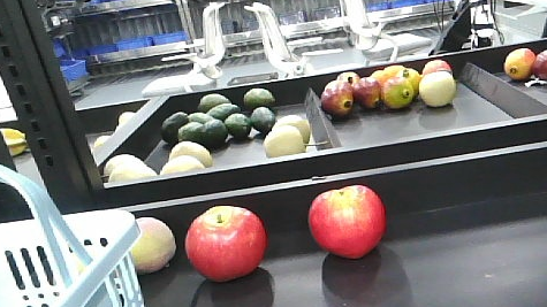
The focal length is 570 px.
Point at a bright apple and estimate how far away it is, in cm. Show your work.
Position in the image: (226, 244)
Edges: (185, 243), (266, 243)
Size in pixels = 266 − 185 = 81 px
Real size ≈ 9.8 cm
Distance = focal length × real size ÷ size in pixels = 570 × 9.8 ÷ 81 = 69.0 cm
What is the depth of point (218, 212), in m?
0.73
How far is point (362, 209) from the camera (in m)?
0.71
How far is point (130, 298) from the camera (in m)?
0.55
